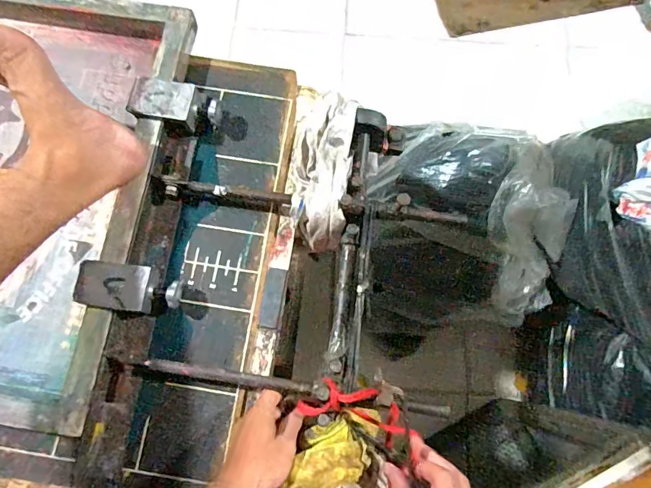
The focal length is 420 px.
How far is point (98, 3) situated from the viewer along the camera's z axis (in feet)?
1.91

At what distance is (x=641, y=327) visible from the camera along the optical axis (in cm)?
78.9

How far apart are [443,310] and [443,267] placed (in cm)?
10.5

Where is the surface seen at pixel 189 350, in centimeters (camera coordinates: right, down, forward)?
(-16.8, 13.2, 51.9)

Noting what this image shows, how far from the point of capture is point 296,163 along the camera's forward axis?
1.879 ft

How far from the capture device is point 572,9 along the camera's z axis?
1.63 metres

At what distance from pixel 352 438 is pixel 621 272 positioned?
0.62m

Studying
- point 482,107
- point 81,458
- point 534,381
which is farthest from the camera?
point 482,107

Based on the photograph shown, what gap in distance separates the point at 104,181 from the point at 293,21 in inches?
53.82

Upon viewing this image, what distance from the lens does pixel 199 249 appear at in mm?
552

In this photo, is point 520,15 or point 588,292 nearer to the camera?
point 588,292

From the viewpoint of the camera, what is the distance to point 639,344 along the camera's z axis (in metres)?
0.81

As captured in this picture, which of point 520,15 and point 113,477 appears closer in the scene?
point 113,477

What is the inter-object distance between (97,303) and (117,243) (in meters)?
0.08

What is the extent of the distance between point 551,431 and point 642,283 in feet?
1.54

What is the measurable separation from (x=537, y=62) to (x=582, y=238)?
96.1 cm

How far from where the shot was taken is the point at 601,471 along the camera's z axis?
690mm

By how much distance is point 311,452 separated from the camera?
0.45 m

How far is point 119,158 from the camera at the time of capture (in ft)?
1.60

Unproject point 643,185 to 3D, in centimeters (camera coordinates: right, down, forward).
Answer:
(34.5, -6.4, 47.2)

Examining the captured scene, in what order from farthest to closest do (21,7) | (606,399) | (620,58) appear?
(620,58) → (606,399) → (21,7)

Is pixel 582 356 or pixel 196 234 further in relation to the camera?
pixel 582 356

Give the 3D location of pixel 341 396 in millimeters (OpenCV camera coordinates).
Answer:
(17, 166, 463)
